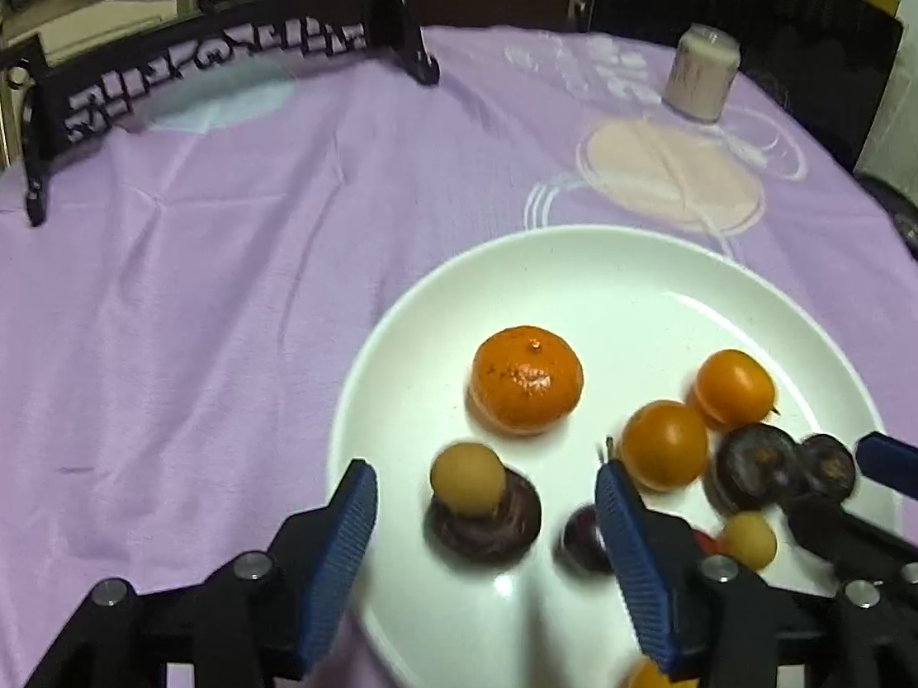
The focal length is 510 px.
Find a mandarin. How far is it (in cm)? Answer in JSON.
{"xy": [526, 379], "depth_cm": 18.9}
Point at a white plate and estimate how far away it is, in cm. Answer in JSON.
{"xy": [567, 262], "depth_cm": 25.3}
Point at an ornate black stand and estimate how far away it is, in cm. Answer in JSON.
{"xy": [220, 56], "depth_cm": 35.5}
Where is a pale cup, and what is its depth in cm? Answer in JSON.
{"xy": [701, 74], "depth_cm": 40.7}
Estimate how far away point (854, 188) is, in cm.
40.1
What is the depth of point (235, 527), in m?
0.174
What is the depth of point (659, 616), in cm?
7.1
